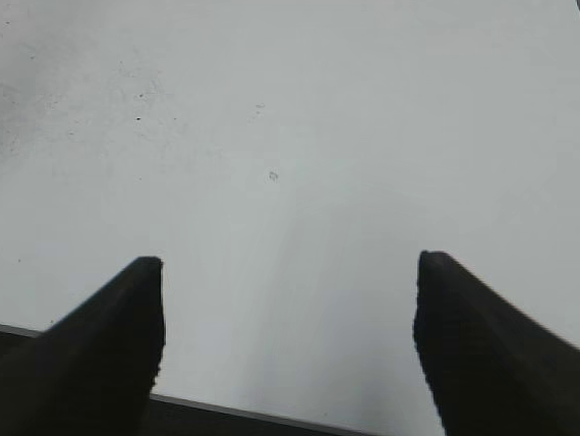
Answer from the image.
From this vantage point, how far off is pixel x=339, y=107 (millimeters)? Roughly is fine.
Answer:
471 mm
From the camera, how far is pixel x=77, y=72 (millimeters)? Roughly is fine.
Answer:
468 mm
How far away from the viewer does pixel x=89, y=202 sit (millimeters)? Roughly is fine.
Answer:
396 mm
